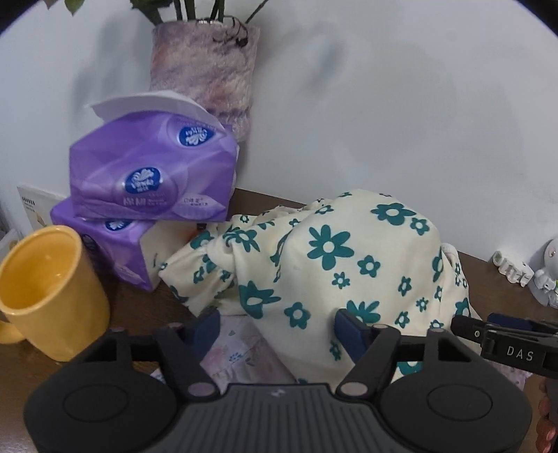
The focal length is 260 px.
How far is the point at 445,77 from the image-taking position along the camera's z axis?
235mm

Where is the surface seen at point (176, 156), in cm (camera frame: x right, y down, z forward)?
(-6.9, -6.6, 15.7)

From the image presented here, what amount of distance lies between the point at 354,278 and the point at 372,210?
0.06m

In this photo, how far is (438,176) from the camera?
12.95 inches

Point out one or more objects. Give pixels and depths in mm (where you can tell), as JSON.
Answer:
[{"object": "yellow mug", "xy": [45, 289]}, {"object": "pale lilac floral cloth", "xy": [235, 348], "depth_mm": 175}, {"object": "fuzzy lilac vase", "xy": [206, 77], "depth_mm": 200}]

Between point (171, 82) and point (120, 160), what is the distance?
0.405ft

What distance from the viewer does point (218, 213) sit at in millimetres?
190

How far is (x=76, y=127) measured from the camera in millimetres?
384

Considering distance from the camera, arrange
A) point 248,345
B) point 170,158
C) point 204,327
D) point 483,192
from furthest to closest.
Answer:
1. point 483,192
2. point 248,345
3. point 170,158
4. point 204,327

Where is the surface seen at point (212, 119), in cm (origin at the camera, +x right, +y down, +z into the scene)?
(-4.8, -9.6, 16.4)

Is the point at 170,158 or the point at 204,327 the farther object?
the point at 170,158

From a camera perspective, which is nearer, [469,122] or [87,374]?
[87,374]

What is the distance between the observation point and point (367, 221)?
17.2 cm

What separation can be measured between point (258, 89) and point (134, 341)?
1.140 ft

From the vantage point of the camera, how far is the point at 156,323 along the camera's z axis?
195 mm

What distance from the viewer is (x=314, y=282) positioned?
0.514 ft

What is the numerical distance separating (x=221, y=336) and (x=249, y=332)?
2.1 cm

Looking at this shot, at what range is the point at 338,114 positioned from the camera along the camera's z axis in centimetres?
31.2
